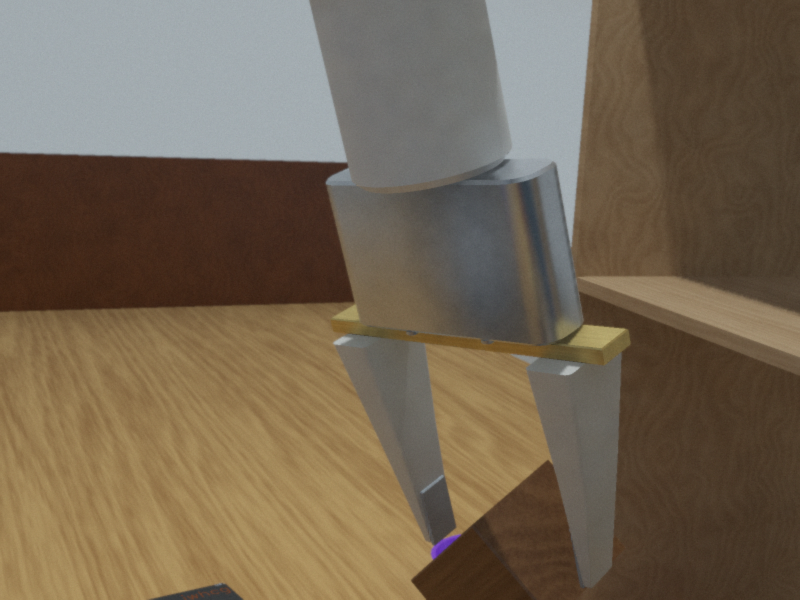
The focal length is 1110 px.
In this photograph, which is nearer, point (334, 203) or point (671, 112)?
point (334, 203)

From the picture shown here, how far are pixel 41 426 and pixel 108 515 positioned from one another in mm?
243

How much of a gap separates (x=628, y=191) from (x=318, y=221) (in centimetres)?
116.4

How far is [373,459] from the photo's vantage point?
102.1cm

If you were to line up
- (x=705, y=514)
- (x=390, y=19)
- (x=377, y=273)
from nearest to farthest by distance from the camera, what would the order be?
(x=390, y=19) → (x=377, y=273) → (x=705, y=514)

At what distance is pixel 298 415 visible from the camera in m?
1.146

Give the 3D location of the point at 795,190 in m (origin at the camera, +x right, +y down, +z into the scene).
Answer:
(0.225, -0.062, 0.631)

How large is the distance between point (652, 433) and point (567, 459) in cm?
28.0

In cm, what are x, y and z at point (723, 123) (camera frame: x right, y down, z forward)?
(17.7, -9.7, 60.7)

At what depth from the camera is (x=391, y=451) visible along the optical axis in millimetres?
429

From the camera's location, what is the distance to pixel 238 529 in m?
0.842

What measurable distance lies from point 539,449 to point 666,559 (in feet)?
1.406

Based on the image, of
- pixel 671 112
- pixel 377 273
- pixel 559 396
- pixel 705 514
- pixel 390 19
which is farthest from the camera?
pixel 705 514

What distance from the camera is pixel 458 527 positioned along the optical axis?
34.28 inches

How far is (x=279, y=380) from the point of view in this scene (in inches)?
50.35

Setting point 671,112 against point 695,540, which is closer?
point 671,112

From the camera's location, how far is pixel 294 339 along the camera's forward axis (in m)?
1.493

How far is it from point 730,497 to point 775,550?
5.2cm

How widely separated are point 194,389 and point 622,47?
76.4 centimetres

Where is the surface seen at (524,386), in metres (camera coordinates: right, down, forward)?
(0.148, 0.103, 1.315)

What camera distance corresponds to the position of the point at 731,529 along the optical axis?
66.2 centimetres

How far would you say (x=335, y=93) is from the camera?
353 millimetres
